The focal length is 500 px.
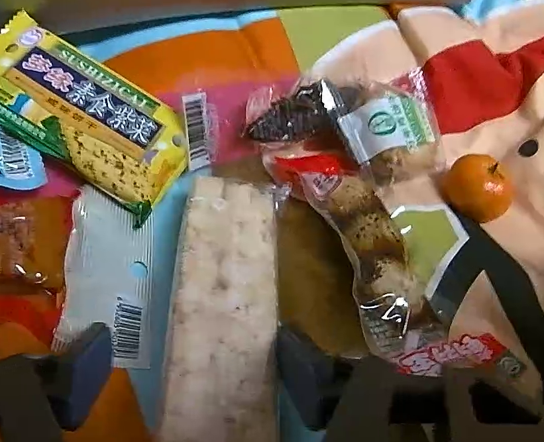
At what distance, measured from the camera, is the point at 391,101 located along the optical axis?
0.806ft

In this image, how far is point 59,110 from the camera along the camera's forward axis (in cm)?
18.8

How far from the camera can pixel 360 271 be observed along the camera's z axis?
0.200 m

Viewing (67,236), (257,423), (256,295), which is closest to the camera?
(257,423)

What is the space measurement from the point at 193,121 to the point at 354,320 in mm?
108

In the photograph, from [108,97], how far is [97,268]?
7.5cm

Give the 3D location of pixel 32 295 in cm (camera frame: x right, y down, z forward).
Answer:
(-8.4, 2.7, 16.0)

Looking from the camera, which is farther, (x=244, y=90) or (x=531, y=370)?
(x=244, y=90)

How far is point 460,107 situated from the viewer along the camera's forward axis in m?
0.291

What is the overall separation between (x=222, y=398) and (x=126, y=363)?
0.056 meters

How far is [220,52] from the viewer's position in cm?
25.4

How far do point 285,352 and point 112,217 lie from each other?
0.099 metres

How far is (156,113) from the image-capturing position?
208 millimetres

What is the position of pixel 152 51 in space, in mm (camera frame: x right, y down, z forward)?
(-60, -88, 242)

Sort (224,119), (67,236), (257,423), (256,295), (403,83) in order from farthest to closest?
(403,83), (224,119), (67,236), (256,295), (257,423)

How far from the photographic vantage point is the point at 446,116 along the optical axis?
289mm

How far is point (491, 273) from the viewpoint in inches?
8.40

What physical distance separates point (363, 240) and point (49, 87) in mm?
148

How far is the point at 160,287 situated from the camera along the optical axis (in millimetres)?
191

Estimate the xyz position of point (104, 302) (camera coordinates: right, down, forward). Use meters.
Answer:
(-0.062, 0.031, 0.176)

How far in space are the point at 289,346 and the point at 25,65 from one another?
161mm

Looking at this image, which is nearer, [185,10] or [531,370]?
[531,370]

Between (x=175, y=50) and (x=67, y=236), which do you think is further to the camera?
(x=175, y=50)
